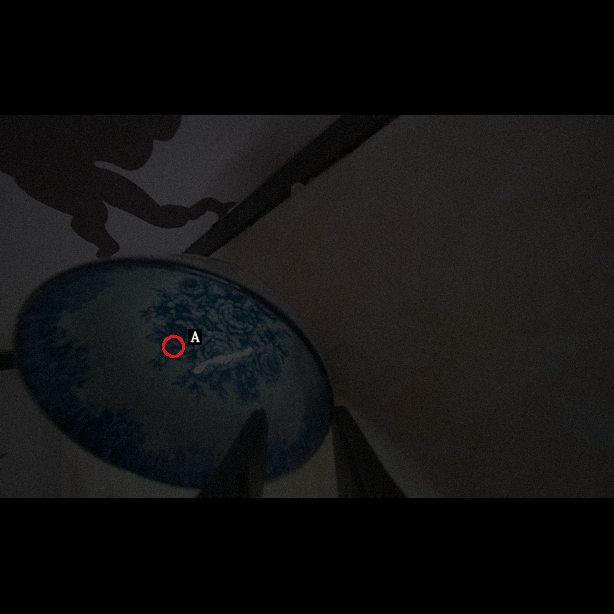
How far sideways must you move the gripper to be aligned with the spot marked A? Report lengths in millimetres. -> left by 68
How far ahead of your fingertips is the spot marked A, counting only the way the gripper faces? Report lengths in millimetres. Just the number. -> 28
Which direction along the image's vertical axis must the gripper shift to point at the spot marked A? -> up
